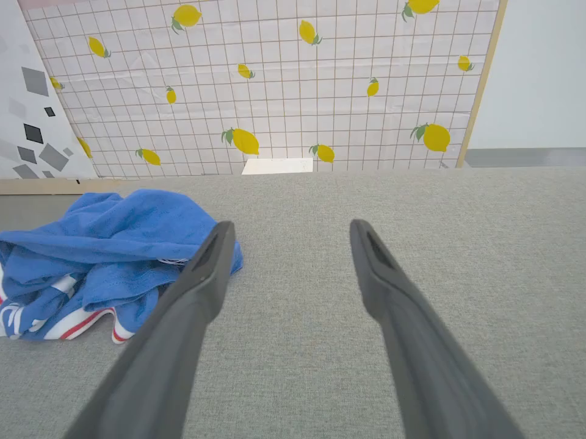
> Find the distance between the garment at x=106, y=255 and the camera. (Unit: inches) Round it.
roughly 9 in
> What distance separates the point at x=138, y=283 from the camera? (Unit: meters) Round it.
roughly 0.23 m
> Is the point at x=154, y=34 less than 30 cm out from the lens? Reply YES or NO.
NO
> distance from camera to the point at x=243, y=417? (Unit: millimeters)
roughly 194 mm
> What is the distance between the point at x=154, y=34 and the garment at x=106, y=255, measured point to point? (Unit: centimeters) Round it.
roughly 78 cm
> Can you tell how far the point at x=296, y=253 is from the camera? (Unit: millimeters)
roughly 301 mm
